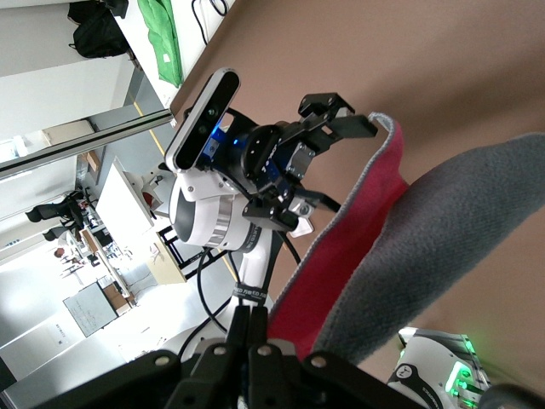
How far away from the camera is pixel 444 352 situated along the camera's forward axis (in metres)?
0.79

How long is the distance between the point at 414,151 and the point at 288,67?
35.0 centimetres

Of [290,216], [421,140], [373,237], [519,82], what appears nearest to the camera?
[373,237]

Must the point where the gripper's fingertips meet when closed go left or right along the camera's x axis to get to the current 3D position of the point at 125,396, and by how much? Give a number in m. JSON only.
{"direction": "left", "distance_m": 0.032}

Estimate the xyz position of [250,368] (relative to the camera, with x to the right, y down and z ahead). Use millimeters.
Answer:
(-8, 53, 106)

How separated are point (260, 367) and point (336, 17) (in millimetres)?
676

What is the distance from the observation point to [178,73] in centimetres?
111.3

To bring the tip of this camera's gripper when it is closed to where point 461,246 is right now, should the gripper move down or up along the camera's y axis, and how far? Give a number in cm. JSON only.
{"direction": "up", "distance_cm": 3.9}

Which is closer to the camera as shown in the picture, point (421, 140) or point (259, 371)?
point (259, 371)

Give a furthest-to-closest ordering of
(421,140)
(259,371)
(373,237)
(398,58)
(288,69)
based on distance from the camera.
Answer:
(288,69)
(421,140)
(398,58)
(373,237)
(259,371)

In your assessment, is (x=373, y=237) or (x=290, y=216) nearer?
(x=373, y=237)

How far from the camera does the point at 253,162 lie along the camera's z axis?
0.35 m

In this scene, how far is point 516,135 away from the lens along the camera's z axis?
50.3 cm

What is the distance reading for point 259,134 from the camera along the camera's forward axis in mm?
350

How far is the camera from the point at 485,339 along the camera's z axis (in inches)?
28.26

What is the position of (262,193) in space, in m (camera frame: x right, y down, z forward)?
(-0.013, -0.013, 0.350)

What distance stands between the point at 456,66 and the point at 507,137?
0.14 m

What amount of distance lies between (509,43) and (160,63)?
1.04m

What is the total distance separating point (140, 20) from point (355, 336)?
4.343 ft

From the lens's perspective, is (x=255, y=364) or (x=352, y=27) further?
(x=352, y=27)

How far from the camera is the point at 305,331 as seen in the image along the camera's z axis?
7.22 inches

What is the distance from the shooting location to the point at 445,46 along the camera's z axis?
517 mm

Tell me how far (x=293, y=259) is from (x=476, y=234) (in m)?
0.99

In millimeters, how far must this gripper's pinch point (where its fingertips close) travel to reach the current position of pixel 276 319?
19

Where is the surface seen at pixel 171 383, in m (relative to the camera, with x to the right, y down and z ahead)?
(-0.033, 0.057, 0.106)

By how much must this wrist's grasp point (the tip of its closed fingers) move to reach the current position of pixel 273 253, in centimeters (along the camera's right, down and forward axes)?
(0.9, 1.9, 38.3)

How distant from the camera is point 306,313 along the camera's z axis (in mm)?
185
